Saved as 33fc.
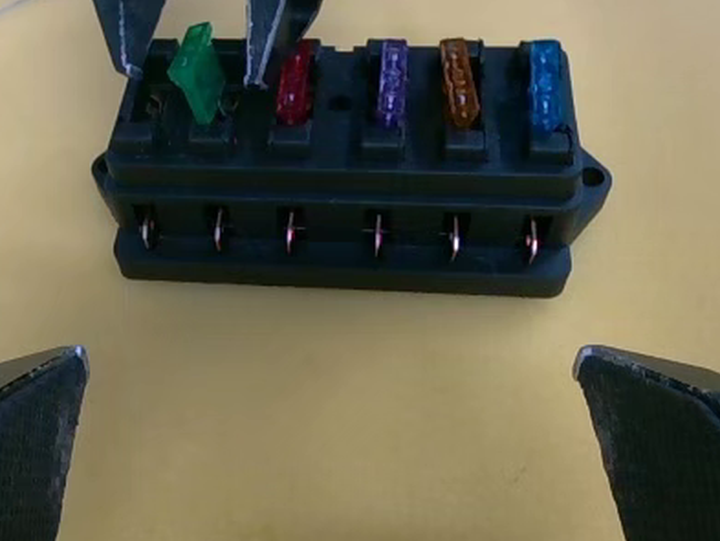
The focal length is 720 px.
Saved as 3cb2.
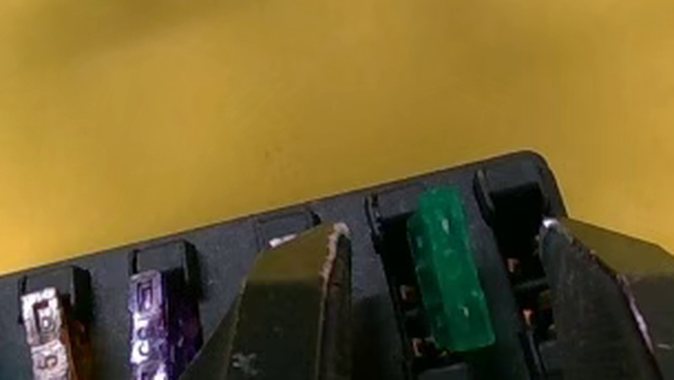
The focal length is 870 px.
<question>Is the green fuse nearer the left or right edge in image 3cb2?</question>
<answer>Right.</answer>
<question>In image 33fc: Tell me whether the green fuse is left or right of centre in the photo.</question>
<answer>Left.</answer>
